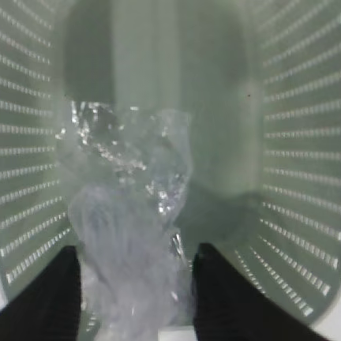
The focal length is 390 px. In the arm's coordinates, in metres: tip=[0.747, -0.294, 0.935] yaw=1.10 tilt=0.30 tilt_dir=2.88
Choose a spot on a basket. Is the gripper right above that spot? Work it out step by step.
Basket: pixel (295, 158)
Where the gripper would land: (143, 188)
Offset right in the picture: about 0.082 m
Offset up in the picture: about 0.022 m
Picture right, in the arm's axes = (cos(yaw), sin(yaw)) = (cos(1.10), sin(1.10)) = (0.454, 0.891)
Picture up, in the arm's axes = (-sin(yaw), cos(yaw)) = (-0.891, 0.454)
Move = offset right * picture right + offset up * picture up = 0.082 * (0.454, 0.891) + 0.022 * (-0.891, 0.454) = (0.018, 0.083) m
Goal = tip + move = (0.747, -0.294) + (0.018, 0.083) = (0.765, -0.211) m
Length of the move = sqrt(0.018^2 + 0.083^2) = 0.085 m
Lined up (within 0.02 m)? 0.085 >= 0.02, so no
